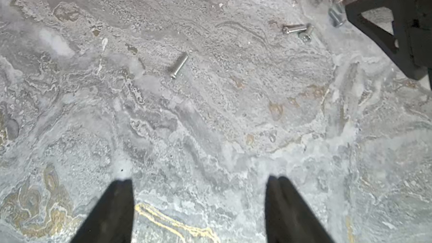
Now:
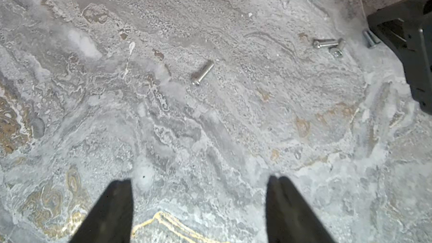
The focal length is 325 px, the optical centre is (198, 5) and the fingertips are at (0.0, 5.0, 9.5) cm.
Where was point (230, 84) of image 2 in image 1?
[203, 73]
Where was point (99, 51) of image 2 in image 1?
[72, 49]
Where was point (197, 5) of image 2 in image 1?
out of view
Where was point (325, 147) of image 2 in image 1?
[299, 129]
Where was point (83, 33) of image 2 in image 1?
[54, 32]
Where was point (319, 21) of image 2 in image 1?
[287, 8]
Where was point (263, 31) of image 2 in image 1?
[234, 20]
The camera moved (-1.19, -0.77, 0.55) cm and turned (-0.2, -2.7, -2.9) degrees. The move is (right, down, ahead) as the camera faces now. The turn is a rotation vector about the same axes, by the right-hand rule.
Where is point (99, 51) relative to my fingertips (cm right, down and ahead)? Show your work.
In image 1: (72, 49)
Lens distortion: small
Without the rotation = (72, 49) rotated by (0.2, 2.7, 2.9) degrees = (87, 41)
Parallax in x = 87 - 99 = -12 px
Pixels from centre = 87 - 198 = -111 px
Depth = (focal length · move right - pixels from centre · move ahead) / parallax = (325 · (-1.19) - (-111) · 0.55) / (-12) = (-386.75 - (-61.05)) / (-12) = -325.7 / (-12) = 27.1 cm
Right of the camera ≈ -8.3 cm
Down from the camera ≈ 3.6 cm
From the fingertips = (right, down, depth) - fingertips = (-8.3, 3.6, 27.1) - (0.0, 5.0, 9.5) = (-8.3, -1.4, 17.6) cm
Is that point where the fingertips would close? no
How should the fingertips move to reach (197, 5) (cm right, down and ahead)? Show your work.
In image 1: out of view, so can't triangulate
Estimated depth ≈ 28.9 cm
Right of the camera = (x - centre x) · depth / focal length = (197 - 198) · 28.9 / 325 = -0.1 cm
Down from the camera = (y - centre y) · depth / focal length = (5 - 5) · 28.9 / 325 = 0.0 cm
From the fingertips = (right, down, depth) - fingertips = (-0.1, 0.0, 28.9) - (0.0, 5.0, 9.5) = (-0.1, -5.0, 19.4) cm
Is that point where the fingertips would close? no
